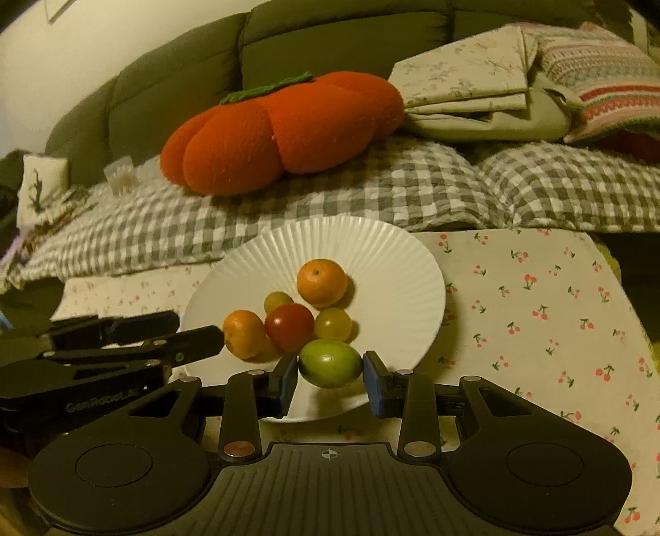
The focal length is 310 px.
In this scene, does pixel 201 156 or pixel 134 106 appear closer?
pixel 201 156

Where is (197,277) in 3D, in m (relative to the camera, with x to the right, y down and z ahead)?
(-0.161, -0.010, 0.348)

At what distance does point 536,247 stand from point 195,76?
3.120 ft

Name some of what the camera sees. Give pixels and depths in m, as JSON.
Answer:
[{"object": "white fluted plate", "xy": [371, 256], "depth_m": 0.273}, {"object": "green fruit", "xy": [330, 363], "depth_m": 0.131}]

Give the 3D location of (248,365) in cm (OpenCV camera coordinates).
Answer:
(-6.2, 6.0, 22.1)

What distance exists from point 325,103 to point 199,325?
0.860 ft

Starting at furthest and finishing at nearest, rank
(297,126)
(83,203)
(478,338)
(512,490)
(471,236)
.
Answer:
(83,203) → (297,126) → (471,236) → (478,338) → (512,490)

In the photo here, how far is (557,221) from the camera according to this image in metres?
0.259

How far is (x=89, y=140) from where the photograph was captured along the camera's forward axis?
0.816 metres

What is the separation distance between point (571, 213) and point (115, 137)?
4.191 feet

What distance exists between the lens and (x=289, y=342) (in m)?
0.225

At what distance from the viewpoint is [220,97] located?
28.24 inches

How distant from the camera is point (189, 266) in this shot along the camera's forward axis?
1.203 feet

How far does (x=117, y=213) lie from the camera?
425 mm

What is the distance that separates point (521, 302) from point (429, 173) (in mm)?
189

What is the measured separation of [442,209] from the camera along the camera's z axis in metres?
0.289

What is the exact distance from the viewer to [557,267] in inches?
9.02
